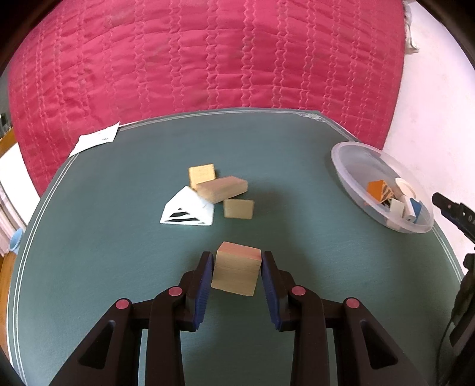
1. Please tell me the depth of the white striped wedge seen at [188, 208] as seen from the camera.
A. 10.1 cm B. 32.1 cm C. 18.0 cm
C
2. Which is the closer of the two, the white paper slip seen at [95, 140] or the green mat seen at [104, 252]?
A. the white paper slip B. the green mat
B
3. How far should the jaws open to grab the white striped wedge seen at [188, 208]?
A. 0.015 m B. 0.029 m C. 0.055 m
C
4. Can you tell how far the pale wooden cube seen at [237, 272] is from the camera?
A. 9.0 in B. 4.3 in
B
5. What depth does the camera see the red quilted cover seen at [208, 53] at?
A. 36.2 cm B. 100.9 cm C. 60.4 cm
A
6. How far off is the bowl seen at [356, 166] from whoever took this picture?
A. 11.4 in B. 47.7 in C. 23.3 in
A
